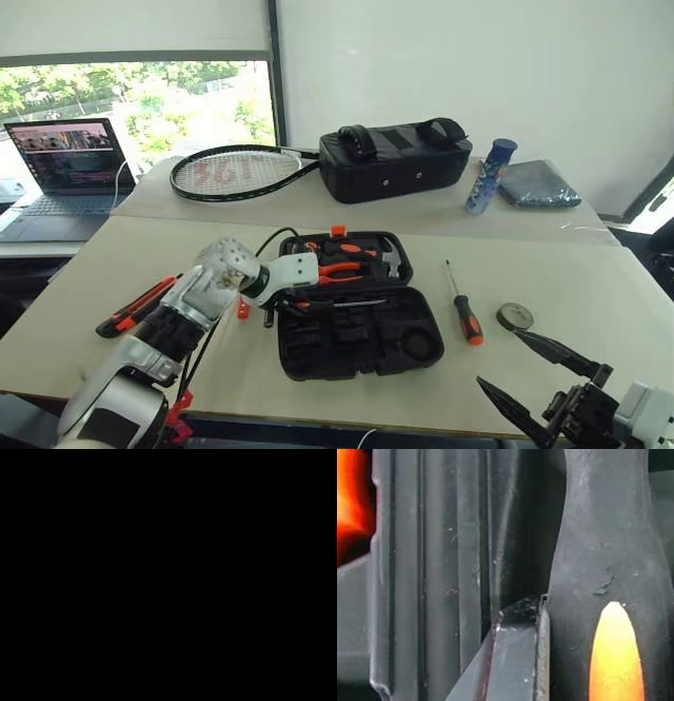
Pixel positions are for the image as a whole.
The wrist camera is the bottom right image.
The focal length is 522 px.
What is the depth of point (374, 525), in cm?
10.4
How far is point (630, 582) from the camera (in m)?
0.078
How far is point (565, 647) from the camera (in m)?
0.078
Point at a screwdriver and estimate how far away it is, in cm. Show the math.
Location: (614, 664)
Edges: (552, 574), (670, 571)
Size in pixels = sqrt((670 - 552)^2 + (574 - 571)^2) = 118 px
True size: about 1.9 cm
Distance from the camera = focal length * true size / size in pixels = 522 * 1.9 / 118 = 8.4 cm
